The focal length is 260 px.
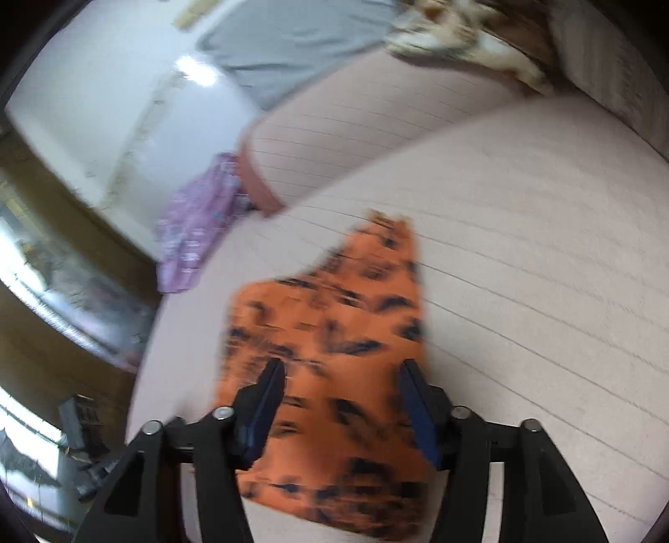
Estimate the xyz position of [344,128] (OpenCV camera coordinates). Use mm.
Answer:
(9, -326, 438)

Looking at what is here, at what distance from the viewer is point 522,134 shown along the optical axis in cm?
24.7

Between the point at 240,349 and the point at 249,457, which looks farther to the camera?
the point at 240,349

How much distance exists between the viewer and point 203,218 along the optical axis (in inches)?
25.02

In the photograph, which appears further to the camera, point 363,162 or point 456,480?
point 363,162

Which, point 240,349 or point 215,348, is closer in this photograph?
point 240,349

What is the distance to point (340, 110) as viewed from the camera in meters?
0.42

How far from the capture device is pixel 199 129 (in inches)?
26.96

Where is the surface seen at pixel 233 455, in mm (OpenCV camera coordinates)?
(-32, 49, 62)

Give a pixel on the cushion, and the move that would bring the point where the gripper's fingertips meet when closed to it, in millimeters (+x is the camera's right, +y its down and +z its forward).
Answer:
(544, 293), offset (145, -36, 13)

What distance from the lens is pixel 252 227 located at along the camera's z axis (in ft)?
2.10

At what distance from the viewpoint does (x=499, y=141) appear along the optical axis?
0.27m

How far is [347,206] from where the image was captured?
403 mm

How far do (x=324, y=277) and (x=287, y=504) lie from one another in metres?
0.21

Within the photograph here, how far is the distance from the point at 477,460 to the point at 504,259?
177mm

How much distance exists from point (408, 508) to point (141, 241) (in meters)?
1.46

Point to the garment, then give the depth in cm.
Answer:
(335, 334), 20.4 cm

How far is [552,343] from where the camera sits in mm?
121

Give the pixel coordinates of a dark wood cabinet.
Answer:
[45, 198]

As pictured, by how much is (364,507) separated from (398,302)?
0.14m
